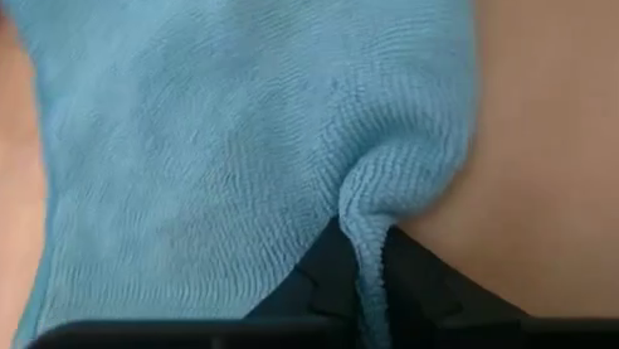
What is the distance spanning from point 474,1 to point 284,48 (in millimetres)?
54

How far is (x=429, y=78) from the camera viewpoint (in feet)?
0.33

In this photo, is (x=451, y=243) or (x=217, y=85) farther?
(x=217, y=85)

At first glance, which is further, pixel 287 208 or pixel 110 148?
pixel 110 148

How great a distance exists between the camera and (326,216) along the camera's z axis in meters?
0.11

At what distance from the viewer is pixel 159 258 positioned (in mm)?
127

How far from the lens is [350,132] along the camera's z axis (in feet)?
0.35

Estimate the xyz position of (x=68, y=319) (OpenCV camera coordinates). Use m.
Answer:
(-0.078, 0.047, 0.135)

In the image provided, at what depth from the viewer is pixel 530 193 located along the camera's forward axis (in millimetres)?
93

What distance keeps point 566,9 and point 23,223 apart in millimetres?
197

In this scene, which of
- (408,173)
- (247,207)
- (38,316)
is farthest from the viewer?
(38,316)

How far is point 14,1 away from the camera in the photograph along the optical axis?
0.16 metres

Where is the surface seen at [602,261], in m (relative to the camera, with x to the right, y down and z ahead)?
(0.064, 0.019, 0.086)

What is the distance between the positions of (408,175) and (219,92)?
0.07 m

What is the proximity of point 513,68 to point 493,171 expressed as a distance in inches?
1.03

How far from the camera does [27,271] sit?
15.9 cm

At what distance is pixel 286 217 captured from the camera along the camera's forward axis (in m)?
0.11

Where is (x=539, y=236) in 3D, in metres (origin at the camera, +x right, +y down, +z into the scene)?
(0.053, 0.014, 0.092)

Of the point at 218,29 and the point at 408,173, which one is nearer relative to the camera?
the point at 408,173

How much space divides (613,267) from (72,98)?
0.566 feet

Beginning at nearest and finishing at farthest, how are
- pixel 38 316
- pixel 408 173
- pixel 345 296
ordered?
1. pixel 345 296
2. pixel 408 173
3. pixel 38 316

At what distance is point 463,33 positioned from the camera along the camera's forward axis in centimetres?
10.2

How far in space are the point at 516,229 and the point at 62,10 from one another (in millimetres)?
173
